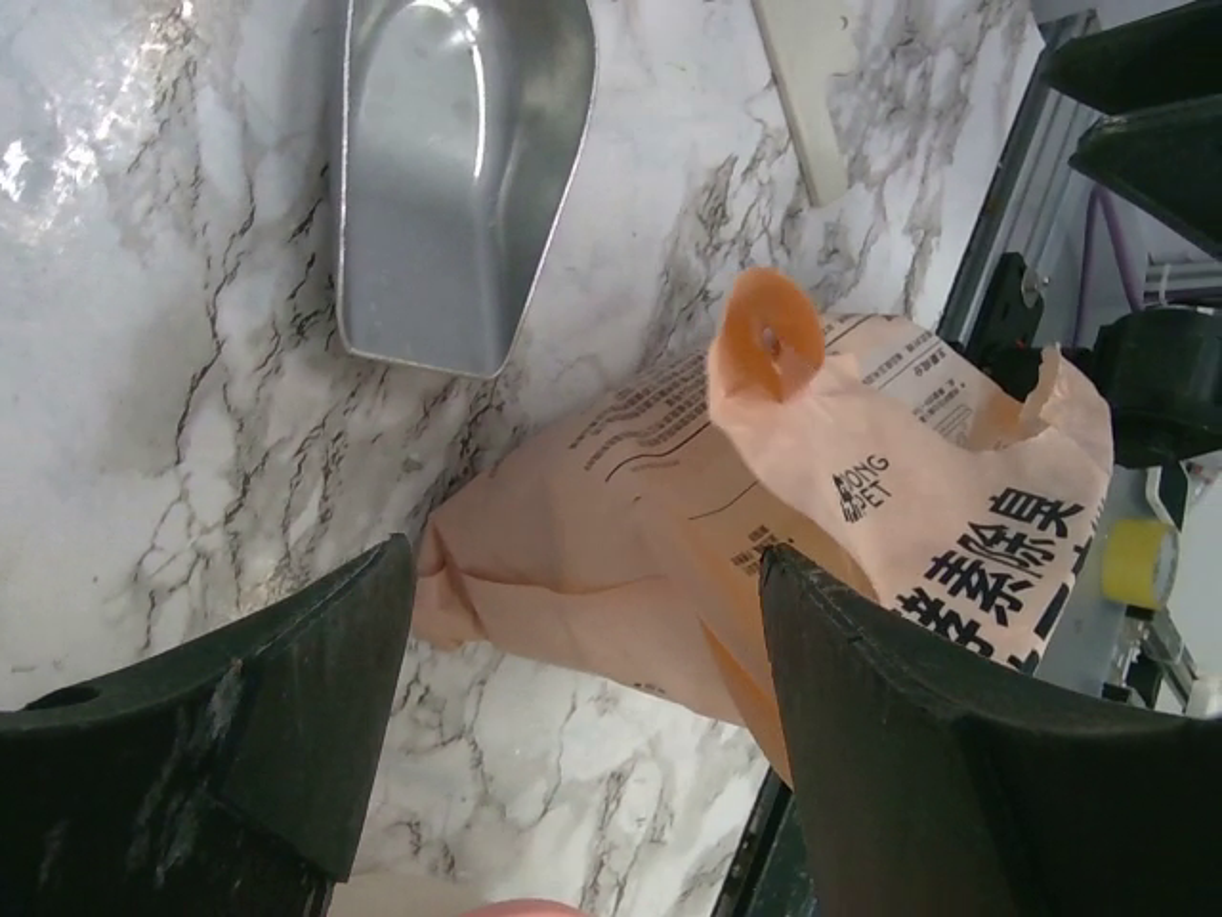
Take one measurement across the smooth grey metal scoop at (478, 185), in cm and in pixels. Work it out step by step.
True size ~ 7.1 cm
Endpoints: (339, 179), (566, 190)
Apparent size = sqrt((566 - 339)**2 + (190 - 179)**2) = 227 px
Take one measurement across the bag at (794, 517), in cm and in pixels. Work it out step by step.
True size ~ 15.3 cm
Endpoints: (554, 426), (1056, 616)
Apparent size = sqrt((1056 - 554)**2 + (616 - 426)**2) = 537 px
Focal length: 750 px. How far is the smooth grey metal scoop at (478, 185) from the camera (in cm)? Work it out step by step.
Distance from the camera = focal length * true size / apparent size = 750 * 7.1 / 227 = 23.5 cm
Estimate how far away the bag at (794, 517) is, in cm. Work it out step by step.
Distance from the camera = focal length * true size / apparent size = 750 * 15.3 / 537 = 21.4 cm
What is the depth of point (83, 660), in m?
0.201
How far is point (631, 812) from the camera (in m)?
0.347
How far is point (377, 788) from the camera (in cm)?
26.2
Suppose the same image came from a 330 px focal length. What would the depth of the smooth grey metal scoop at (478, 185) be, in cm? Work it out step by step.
Distance from the camera = focal length * true size / apparent size = 330 * 7.1 / 227 = 10.3 cm
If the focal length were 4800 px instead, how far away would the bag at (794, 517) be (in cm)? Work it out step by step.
Distance from the camera = focal length * true size / apparent size = 4800 * 15.3 / 537 = 136.8 cm
